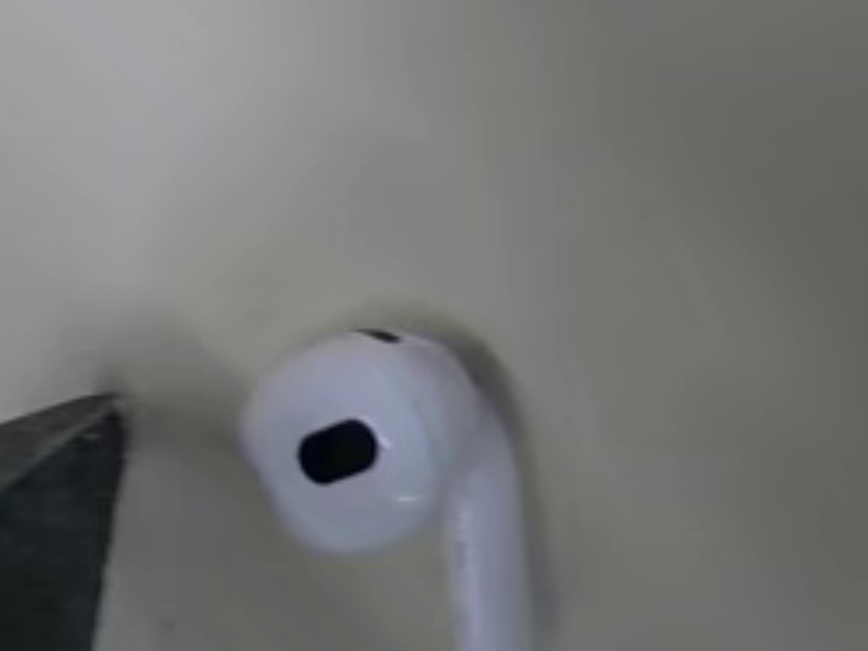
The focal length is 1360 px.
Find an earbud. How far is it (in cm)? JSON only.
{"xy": [369, 432], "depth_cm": 11.0}
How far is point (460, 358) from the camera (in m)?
0.116
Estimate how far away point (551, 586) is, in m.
0.122
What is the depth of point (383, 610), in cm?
12.2
